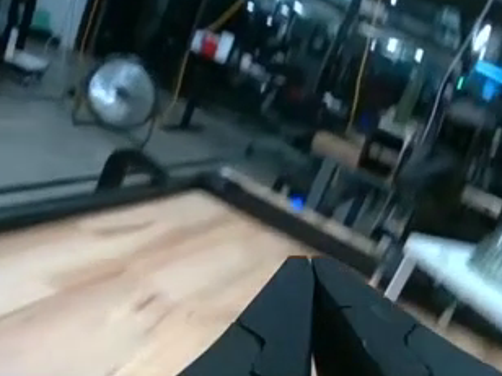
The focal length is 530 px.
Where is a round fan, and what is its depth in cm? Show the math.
Location: (118, 88)
Edges: (96, 69), (148, 121)
Size in the image = sqrt((148 - 96)^2 + (121 - 69)^2) = 74 px
Actual size ≈ 55.6 cm
Distance from the camera = focal length * actual size / size in the image = 530 * 55.6 / 74 = 398.2 cm
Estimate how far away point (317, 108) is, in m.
4.975
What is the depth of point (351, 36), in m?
4.805
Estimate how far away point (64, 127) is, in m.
3.799
